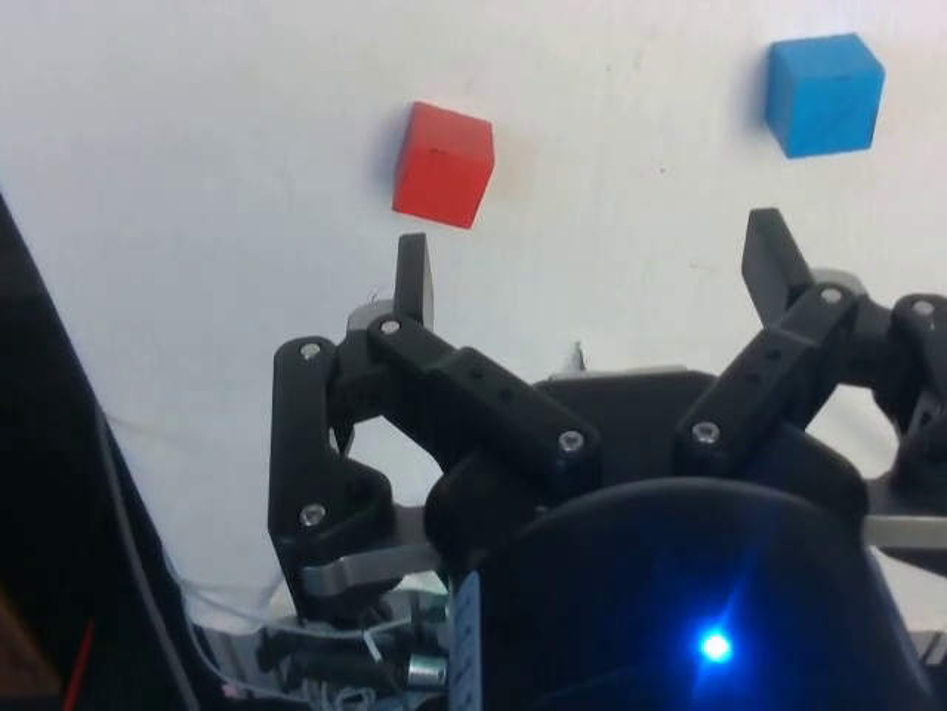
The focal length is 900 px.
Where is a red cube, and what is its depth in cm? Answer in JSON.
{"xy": [443, 165], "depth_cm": 52.0}
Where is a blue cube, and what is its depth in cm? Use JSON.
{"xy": [824, 95], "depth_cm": 50.0}
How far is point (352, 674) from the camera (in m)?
0.936
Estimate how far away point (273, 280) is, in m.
0.635
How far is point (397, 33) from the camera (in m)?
0.519
